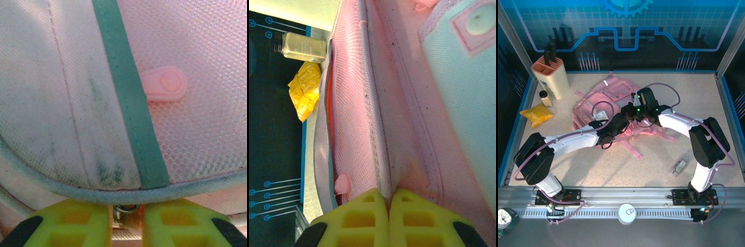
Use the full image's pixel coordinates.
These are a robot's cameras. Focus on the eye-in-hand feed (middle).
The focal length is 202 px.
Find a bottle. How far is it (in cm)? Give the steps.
Position in the image: (303, 47)
Endpoints: (297, 59), (302, 35)
Size in the image = √((302 − 297)² + (59 − 35)²) = 25 px
Real size ≈ 5.0 cm
Depth = focal length × real size / size in the image = 202 × 5.0 / 25 = 40.4 cm
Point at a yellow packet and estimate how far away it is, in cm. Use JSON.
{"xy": [307, 90], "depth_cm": 45.3}
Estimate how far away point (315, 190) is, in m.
0.528
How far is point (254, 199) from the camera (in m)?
0.592
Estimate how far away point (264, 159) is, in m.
0.590
